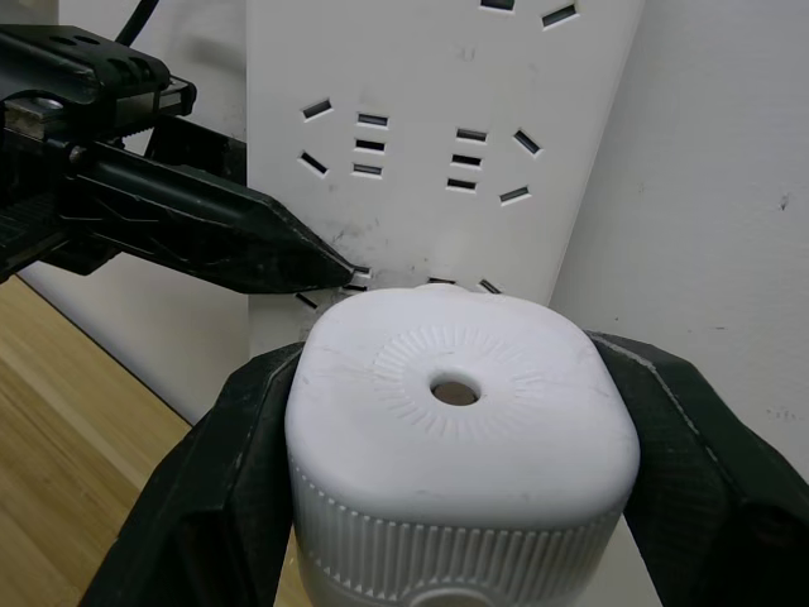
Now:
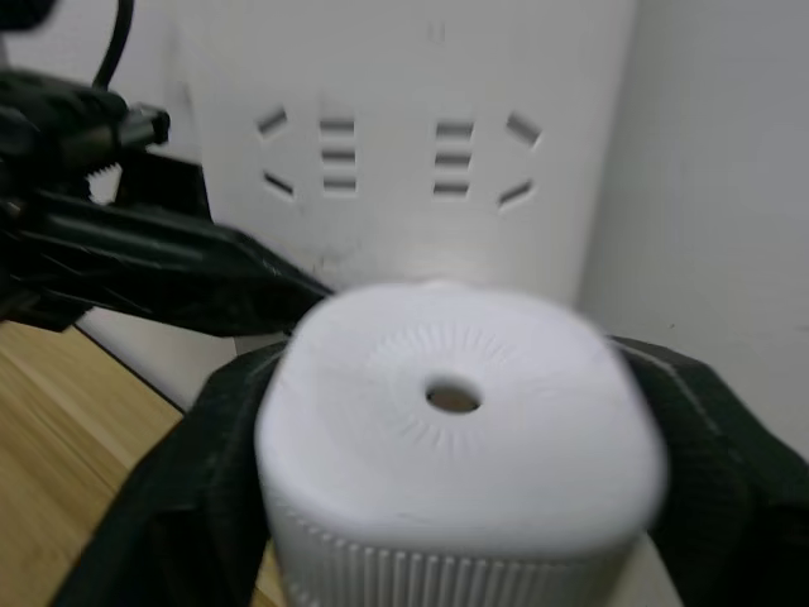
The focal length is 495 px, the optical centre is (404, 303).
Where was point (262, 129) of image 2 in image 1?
[307, 115]
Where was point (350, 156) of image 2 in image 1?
[380, 146]
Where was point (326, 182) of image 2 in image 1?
[356, 166]
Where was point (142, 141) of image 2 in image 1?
[171, 108]
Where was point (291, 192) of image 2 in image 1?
[324, 172]
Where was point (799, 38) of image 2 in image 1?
[723, 111]
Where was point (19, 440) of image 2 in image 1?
out of view
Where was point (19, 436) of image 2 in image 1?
out of view
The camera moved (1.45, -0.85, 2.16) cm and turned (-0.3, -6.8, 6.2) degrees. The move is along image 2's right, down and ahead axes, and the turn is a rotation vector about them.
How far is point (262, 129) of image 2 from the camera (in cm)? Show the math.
Same point in image 1: (307, 115)
Lens distortion: small
Corrected for the turn = (307, 115) rotated by (0.3, 6.8, -6.2) degrees = (347, 124)
Disparity in x = 347 - 262 = 85 px
Pixels from centre = 347 - 404 = -57 px
Depth = (focal length · move right - pixels from centre · move ahead) / disparity = (495 · 1.45 - (-57) · 2.16) / 85 = (717.75 - (-123.12)) / 85 = 840.87 / 85 = 9.9 cm
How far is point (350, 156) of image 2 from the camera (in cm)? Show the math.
Same point in image 1: (380, 146)
Lens distortion: small
Corrected for the turn = (380, 146) rotated by (0.3, 6.8, -6.2) degrees = (422, 144)
Disparity in x = 422 - 350 = 72 px
Pixels from centre = 422 - 404 = 18 px
Depth = (focal length · move right - pixels from centre · move ahead) / disparity = (495 · 1.45 - 18 · 2.16) / 72 = (717.75 - 38.88) / 72 = 678.87 / 72 = 9.4 cm
